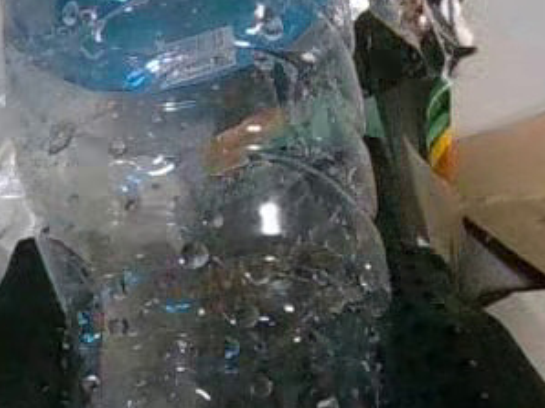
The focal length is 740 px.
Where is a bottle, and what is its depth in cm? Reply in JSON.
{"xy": [185, 97], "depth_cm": 9.1}
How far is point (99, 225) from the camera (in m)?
0.09
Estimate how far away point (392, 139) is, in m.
0.13
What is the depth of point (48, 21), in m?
0.10
